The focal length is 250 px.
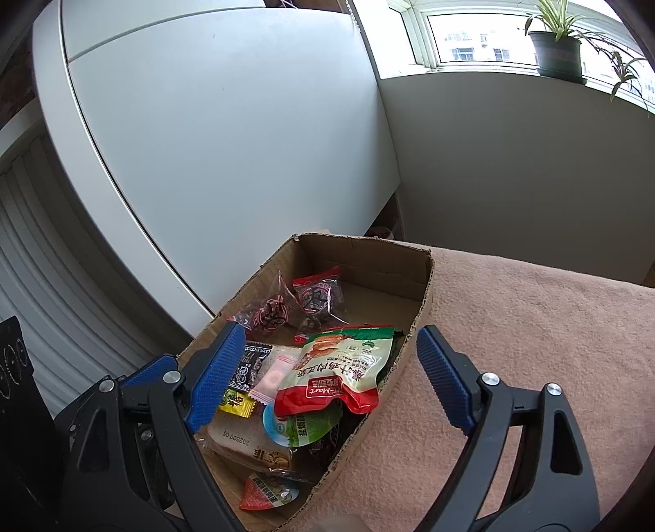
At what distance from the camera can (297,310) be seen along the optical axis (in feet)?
0.801

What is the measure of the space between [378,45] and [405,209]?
0.515 metres

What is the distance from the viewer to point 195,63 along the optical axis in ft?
0.653

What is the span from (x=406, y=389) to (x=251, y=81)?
398 mm

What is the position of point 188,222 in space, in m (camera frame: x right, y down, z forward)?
(-0.157, -0.040, 0.250)

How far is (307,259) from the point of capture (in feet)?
0.997

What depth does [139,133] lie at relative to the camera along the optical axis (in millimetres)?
178

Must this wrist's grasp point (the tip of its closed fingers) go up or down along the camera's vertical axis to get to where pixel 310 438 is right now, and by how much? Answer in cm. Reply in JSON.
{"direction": "down", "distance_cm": 7.2}

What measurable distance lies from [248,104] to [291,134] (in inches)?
3.52

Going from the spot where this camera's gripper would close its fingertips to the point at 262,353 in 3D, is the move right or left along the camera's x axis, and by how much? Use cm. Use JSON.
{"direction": "left", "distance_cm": 5.6}

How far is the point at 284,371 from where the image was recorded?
17.7 centimetres

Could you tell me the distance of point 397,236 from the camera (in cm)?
82.3

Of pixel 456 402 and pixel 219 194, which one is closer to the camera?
pixel 456 402

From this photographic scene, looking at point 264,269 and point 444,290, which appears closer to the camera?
point 444,290

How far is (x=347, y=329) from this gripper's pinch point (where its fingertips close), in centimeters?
8.6

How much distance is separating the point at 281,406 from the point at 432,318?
15.8cm

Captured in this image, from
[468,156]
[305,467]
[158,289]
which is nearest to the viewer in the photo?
[305,467]

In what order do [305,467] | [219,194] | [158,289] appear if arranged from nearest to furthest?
[305,467]
[158,289]
[219,194]

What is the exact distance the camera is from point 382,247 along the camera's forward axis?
0.759 feet

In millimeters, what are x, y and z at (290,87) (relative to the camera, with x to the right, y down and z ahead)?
(-60, -270, 328)

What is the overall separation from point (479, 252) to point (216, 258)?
29.00 inches

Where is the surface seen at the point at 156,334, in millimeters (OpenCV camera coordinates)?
(-288, 127, 336)

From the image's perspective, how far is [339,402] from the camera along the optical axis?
138 millimetres

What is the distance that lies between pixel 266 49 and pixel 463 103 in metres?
0.452

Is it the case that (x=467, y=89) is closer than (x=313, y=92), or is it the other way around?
(x=313, y=92)

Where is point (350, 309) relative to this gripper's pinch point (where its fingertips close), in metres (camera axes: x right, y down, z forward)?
(0.021, 0.017, 0.128)

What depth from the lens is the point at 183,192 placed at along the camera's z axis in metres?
0.238
